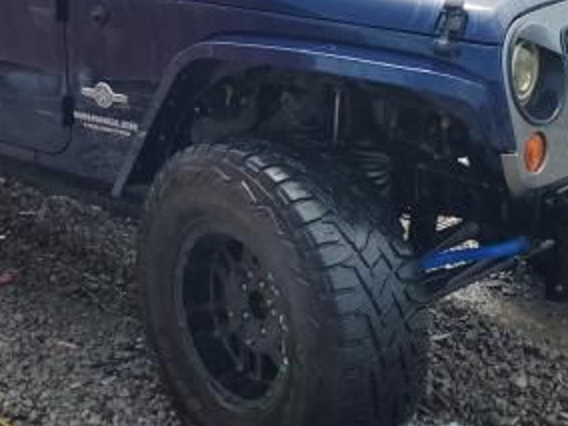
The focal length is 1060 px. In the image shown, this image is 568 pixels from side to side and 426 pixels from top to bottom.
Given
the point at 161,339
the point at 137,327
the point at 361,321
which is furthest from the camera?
the point at 137,327

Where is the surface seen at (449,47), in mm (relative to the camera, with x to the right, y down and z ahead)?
(392, -395, 2516)

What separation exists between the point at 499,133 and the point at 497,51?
0.19m

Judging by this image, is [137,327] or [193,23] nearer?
[193,23]

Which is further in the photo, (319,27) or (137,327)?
(137,327)

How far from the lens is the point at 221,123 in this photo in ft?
10.5

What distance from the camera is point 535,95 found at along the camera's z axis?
2.68m

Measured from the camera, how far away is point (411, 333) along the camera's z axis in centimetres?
272

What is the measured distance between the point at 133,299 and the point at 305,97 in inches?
58.8

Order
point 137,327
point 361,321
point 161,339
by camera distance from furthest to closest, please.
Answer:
point 137,327 → point 161,339 → point 361,321

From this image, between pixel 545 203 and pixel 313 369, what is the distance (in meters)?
0.77

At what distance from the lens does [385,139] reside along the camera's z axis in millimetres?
2975

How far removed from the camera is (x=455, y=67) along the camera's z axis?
8.29ft

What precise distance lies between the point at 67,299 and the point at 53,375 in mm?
614

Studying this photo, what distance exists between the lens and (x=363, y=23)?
265 centimetres

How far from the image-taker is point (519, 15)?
258cm

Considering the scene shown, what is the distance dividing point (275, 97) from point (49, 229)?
2.12 meters

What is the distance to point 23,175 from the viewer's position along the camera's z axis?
385 centimetres

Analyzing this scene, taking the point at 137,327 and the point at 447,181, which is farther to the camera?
the point at 137,327

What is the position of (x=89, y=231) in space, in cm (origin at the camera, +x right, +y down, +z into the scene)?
(-90, 8, 488)

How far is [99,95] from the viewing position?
3.32 m

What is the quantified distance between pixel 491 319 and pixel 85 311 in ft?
5.10

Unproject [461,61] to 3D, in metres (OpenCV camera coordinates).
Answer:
(0.42, -0.36, 2.52)
